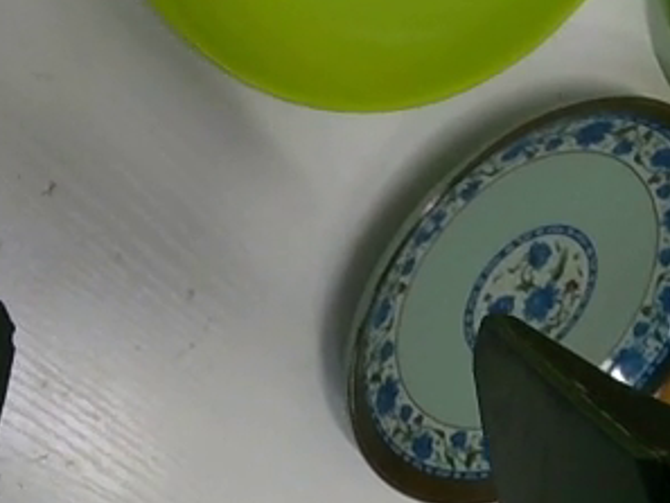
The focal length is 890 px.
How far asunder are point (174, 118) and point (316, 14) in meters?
0.043

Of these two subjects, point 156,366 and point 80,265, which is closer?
point 80,265

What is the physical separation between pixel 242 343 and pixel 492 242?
3.31 inches

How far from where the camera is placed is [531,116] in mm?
267

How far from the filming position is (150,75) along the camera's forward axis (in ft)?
0.674

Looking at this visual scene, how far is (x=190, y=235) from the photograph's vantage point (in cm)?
23.1

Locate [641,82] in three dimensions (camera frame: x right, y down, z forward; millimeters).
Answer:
(95, -53, 281)

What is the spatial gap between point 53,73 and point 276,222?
0.244 ft

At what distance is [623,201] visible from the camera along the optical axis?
0.298m

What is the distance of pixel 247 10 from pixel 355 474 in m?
0.169

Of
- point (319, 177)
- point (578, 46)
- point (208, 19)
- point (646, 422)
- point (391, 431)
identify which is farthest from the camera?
point (391, 431)

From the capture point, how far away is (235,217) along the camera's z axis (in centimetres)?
23.5

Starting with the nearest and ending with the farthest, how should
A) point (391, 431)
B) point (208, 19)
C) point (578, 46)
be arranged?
point (208, 19) < point (578, 46) < point (391, 431)

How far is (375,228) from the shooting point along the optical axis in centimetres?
25.9

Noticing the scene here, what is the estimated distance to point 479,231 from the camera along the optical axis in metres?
0.274

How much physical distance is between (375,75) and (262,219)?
0.049 m

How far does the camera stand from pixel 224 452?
0.273 meters

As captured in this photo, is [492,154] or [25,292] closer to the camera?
[25,292]

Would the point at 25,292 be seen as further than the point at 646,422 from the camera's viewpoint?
Yes

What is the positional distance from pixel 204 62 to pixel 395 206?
0.250 ft

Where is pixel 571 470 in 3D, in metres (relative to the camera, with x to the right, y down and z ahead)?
(0.027, 0.025, 0.104)

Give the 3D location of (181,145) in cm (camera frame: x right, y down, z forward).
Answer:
(-3.8, -2.6, 21.8)

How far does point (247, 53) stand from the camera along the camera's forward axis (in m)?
0.202
